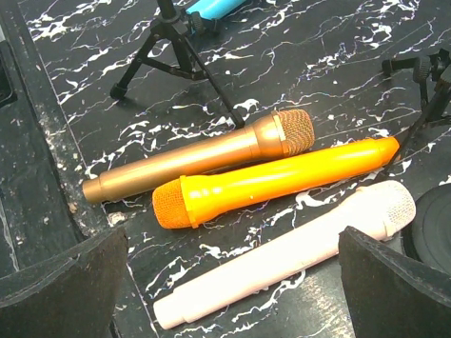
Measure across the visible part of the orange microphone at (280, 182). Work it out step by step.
Real span ≈ 22.0 cm
Edges: (154, 208), (389, 161)
Span in pixels = √((389 − 154)² + (208 − 161)²) = 240 px
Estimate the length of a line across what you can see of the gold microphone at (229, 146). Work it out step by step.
Real span ≈ 23.0 cm
Edges: (83, 184), (311, 126)
Span in pixels = √((311 − 83)² + (184 − 126)²) = 235 px
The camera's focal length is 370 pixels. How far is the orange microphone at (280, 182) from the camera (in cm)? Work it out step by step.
Distance = focal length × real span ÷ span in pixels = 370 × 22.0 ÷ 240 = 33.9 cm
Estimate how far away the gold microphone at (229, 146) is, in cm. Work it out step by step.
Distance = focal length × real span ÷ span in pixels = 370 × 23.0 ÷ 235 = 36.2 cm
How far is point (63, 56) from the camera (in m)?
0.50
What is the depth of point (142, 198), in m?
0.39
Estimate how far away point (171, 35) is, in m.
0.37
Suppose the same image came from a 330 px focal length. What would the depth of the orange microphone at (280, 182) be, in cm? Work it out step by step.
Distance = focal length × real span ÷ span in pixels = 330 × 22.0 ÷ 240 = 30.2 cm
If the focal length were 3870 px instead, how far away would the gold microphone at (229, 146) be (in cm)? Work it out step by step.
Distance = focal length × real span ÷ span in pixels = 3870 × 23.0 ÷ 235 = 378.8 cm
